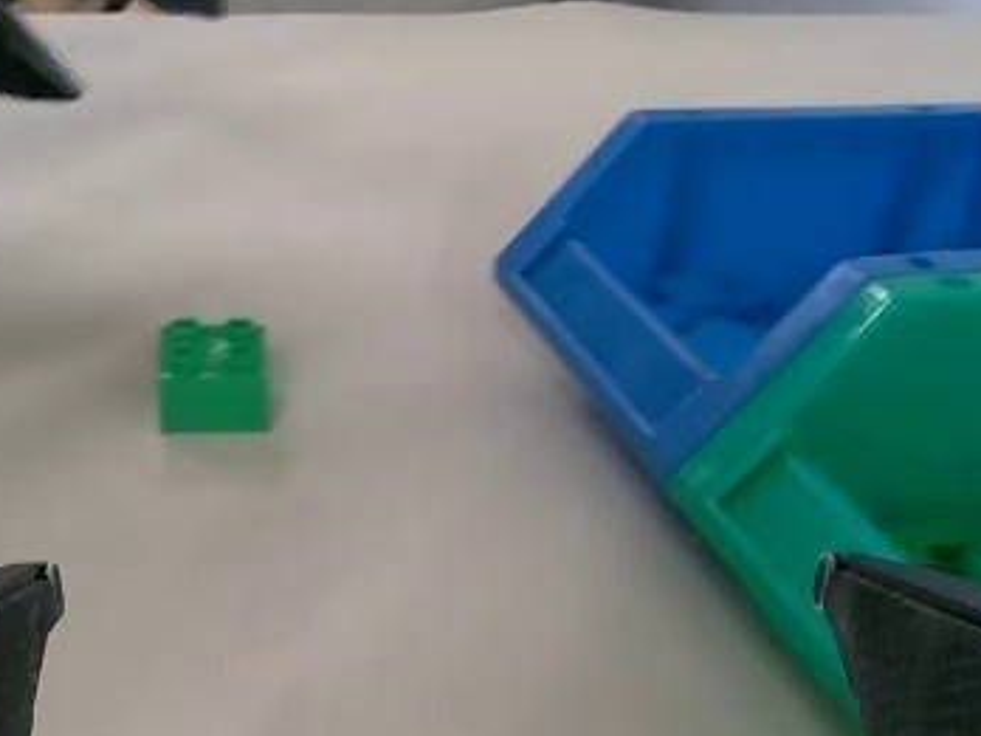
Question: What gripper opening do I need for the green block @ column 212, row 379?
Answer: 3.0 centimetres

